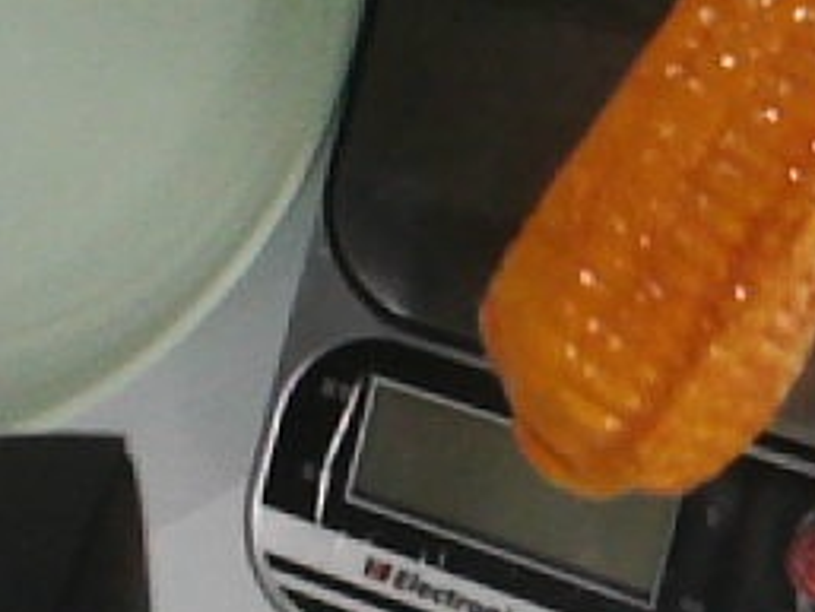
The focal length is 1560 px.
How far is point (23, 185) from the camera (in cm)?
29.8
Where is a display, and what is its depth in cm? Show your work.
Pixel: (505, 483)
Opposite edges: (358, 435), (668, 548)
Apparent span = sqrt((668 - 358)^2 + (548 - 435)^2) = 330 px
Actual span ≈ 5.4 cm
Depth = focal length * actual span / apparent span = 1560 * 5.4 / 330 = 25.5 cm
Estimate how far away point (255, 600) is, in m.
0.290
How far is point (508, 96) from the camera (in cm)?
24.3
